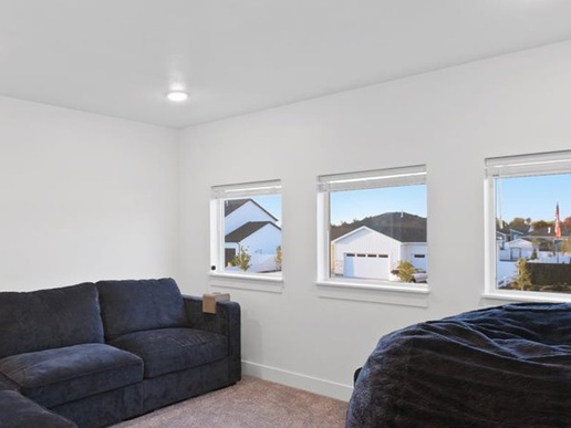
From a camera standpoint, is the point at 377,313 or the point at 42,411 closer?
the point at 42,411

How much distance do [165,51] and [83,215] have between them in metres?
2.00

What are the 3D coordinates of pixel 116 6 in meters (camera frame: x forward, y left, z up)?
(2.37, 0.85, 1.04)

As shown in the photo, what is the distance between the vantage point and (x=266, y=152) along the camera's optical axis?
4.54m

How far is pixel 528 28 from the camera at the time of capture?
299 centimetres

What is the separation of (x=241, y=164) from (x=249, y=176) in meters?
0.16

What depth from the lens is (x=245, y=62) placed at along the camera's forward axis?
3272 millimetres

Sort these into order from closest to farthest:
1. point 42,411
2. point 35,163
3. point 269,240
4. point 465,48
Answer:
point 42,411 < point 465,48 < point 35,163 < point 269,240

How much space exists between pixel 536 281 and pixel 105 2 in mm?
3100

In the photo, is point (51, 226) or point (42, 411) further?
point (51, 226)

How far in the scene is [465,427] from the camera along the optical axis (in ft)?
5.74

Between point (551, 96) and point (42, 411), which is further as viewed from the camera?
point (551, 96)

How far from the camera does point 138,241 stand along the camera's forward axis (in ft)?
15.7

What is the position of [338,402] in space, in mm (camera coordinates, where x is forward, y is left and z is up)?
(3893, -391, -1495)

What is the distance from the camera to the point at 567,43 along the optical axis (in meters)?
3.22

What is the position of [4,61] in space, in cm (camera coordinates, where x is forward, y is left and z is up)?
(300, 185, 101)

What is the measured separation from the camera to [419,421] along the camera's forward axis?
1.87 m

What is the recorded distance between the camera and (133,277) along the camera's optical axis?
4720 millimetres

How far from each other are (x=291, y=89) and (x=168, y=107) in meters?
1.15

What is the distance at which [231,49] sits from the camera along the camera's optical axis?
9.93 feet

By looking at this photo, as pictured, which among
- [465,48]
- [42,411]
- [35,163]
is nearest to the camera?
[42,411]

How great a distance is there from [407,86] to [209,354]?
2.57 m

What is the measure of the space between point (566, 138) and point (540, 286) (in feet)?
3.09
